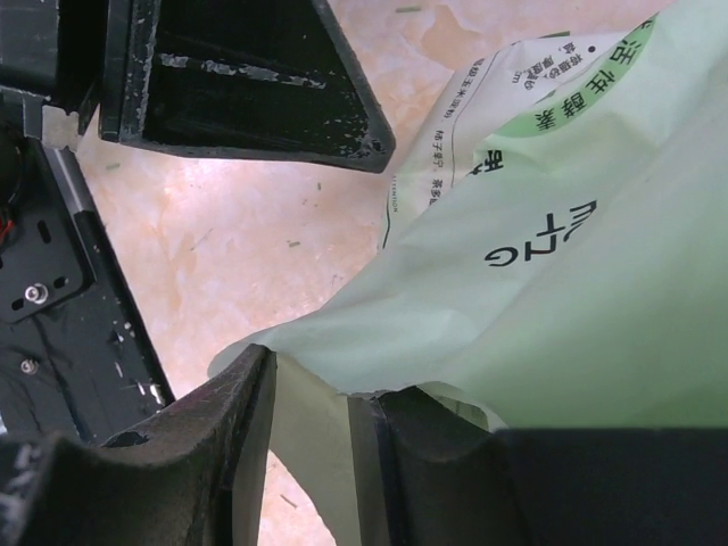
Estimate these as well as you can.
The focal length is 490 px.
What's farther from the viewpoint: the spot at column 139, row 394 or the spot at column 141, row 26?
spot at column 139, row 394
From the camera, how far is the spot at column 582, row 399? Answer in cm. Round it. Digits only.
10
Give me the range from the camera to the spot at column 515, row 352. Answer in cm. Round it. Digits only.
10
